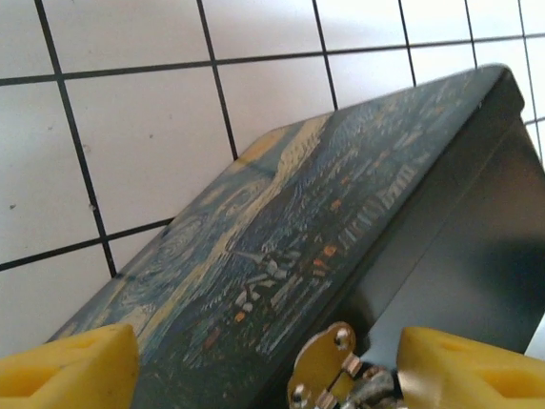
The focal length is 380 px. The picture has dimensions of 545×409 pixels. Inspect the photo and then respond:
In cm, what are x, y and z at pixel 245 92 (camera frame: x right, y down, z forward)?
(-2.0, -8.2, 27.7)

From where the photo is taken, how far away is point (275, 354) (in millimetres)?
86

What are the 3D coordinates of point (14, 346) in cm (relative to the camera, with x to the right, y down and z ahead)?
(-14.6, 8.0, 20.6)

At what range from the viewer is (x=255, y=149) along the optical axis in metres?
0.254

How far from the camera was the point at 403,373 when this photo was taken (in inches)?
3.63

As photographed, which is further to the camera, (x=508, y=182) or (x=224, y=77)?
(x=224, y=77)

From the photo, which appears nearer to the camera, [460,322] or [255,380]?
[255,380]

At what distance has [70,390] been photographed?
0.063 metres

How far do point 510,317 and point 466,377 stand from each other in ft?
0.278

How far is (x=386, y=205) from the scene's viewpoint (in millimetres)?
103

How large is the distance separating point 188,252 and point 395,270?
10.3 cm

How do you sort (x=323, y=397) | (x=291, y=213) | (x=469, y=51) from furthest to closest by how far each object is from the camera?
(x=469, y=51)
(x=291, y=213)
(x=323, y=397)

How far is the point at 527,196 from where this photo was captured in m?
0.135

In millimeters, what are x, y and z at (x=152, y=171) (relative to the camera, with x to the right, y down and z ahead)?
(-78, -22, 245)

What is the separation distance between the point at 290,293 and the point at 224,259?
1.85 inches

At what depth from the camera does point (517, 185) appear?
0.430ft

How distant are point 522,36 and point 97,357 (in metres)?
0.551

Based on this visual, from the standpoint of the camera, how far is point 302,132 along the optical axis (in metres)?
0.206

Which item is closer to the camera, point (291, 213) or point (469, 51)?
point (291, 213)

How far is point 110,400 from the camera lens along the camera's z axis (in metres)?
0.078

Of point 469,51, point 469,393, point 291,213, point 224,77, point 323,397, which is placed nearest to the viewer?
point 469,393

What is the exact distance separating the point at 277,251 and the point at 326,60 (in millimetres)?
238
